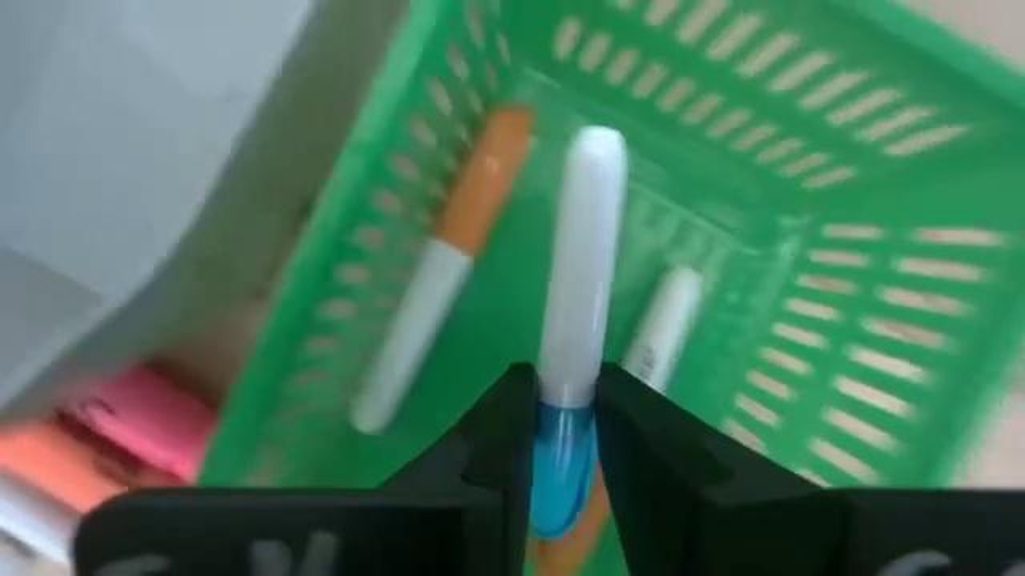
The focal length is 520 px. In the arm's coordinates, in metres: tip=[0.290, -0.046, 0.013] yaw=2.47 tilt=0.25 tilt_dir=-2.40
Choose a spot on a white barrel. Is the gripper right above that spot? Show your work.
White barrel: at (583, 224)
Where the gripper would land: (564, 379)
Error right in the image ≈ 0.000 m
Error up in the image ≈ 0.032 m
Image right, in the arm's axes = (cos(yaw), sin(yaw)) = (cos(2.47), sin(2.47)) = (-0.783, 0.622)
Image up, in the arm's axes = (-sin(yaw), cos(yaw)) = (-0.622, -0.783)
Move = error right × image right + error up × image up = 0.000 × (-0.783, 0.622) + 0.032 × (-0.622, -0.783) = (-0.020, -0.025) m
New position = tip + move = (0.290, -0.046) + (-0.020, -0.025) = (0.270, -0.071) m
Distance to move = √((-0.020)² + (-0.025)²) = 0.032 m
Lined up (within 0.02 m)? 0.032 ≥ 0.02, so no
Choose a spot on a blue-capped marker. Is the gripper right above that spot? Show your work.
Blue-capped marker: at (578, 274)
Where the gripper would land: (564, 379)
Error right in the image ≈ -0.001 m
Error up in the image ≈ 0.024 m
Image right, in the arm's axes = (cos(yaw), sin(yaw)) = (cos(2.47), sin(2.47)) = (-0.783, 0.622)
Image up, in the arm's axes = (-sin(yaw), cos(yaw)) = (-0.622, -0.783)
Move = error right × image right + error up × image up = -0.001 × (-0.783, 0.622) + 0.024 × (-0.622, -0.783) = (-0.014, -0.019) m
New position = tip + move = (0.290, -0.046) + (-0.014, -0.019) = (0.276, -0.065) m
Distance to move = √((-0.014)² + (-0.019)²) = 0.024 m
Lined up (within 0.02 m)? 0.024 ≥ 0.02, so no
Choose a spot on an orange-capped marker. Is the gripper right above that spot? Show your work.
Orange-capped marker: at (441, 274)
Where the gripper would land: (564, 379)
Error right in the image ≈ -0.027 m
Error up in the image ≈ 0.021 m
Image right, in the arm's axes = (cos(yaw), sin(yaw)) = (cos(2.47), sin(2.47)) = (-0.783, 0.622)
Image up, in the arm's axes = (-sin(yaw), cos(yaw)) = (-0.622, -0.783)
Move = error right × image right + error up × image up = -0.027 × (-0.783, 0.622) + 0.021 × (-0.622, -0.783) = (0.008, -0.033) m
New position = tip + move = (0.290, -0.046) + (0.008, -0.033) = (0.298, -0.079) m
Distance to move = √(0.008² + (-0.033)²) = 0.034 m
Lined up (within 0.02 m)? 0.034 ≥ 0.02, so no
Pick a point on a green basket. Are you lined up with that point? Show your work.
Green basket: at (753, 208)
Where the gripper would land: (564, 379)
Error right in the image ≈ 0.051 m
Error up in the image ≈ 0.037 m
Image right, in the arm's axes = (cos(yaw), sin(yaw)) = (cos(2.47), sin(2.47)) = (-0.783, 0.622)
Image up, in the arm's axes = (-sin(yaw), cos(yaw)) = (-0.622, -0.783)
Move = error right × image right + error up × image up = 0.051 × (-0.783, 0.622) + 0.037 × (-0.622, -0.783) = (-0.063, 0.003) m
New position = tip + move = (0.290, -0.046) + (-0.063, 0.003) = (0.227, -0.043) m
Distance to move = √((-0.063)² + 0.003²) = 0.063 m
Lined up (within 0.02 m)? 0.063 ≥ 0.02, so no
